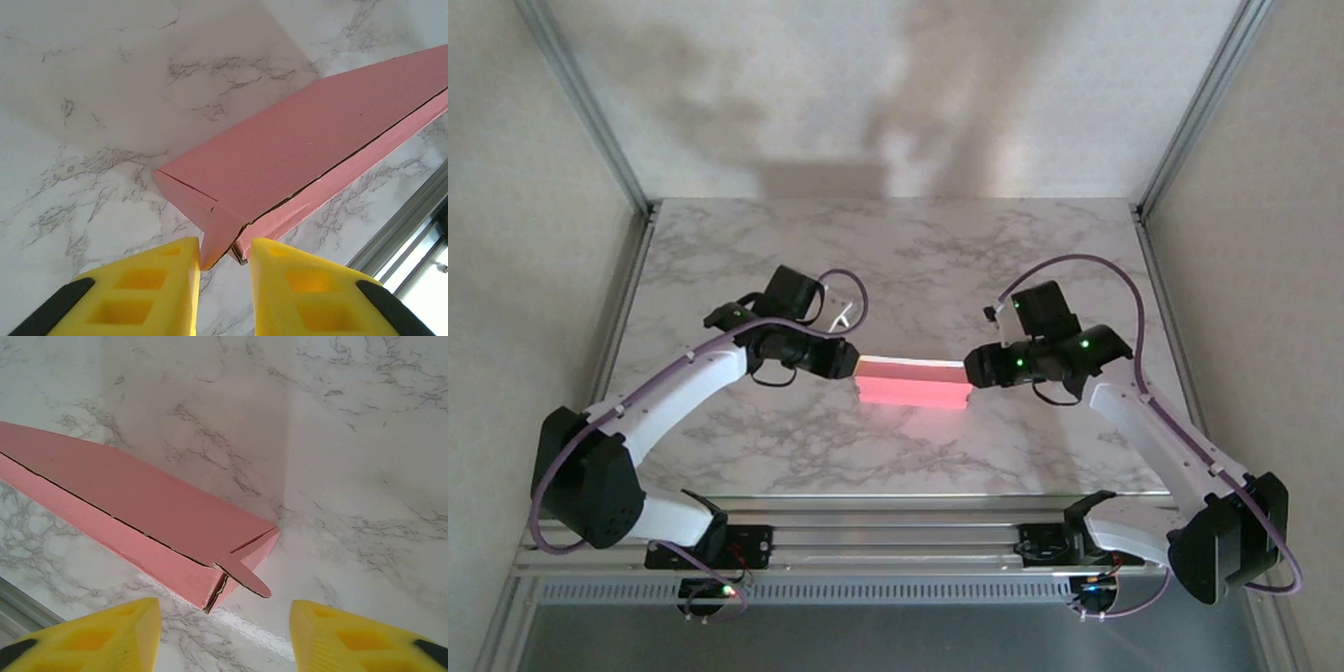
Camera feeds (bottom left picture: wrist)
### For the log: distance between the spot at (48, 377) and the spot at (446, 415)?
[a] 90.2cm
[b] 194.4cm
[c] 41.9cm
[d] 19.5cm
c

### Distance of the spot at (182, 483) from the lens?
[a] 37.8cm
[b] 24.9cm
b

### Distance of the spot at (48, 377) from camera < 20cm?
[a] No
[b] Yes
a

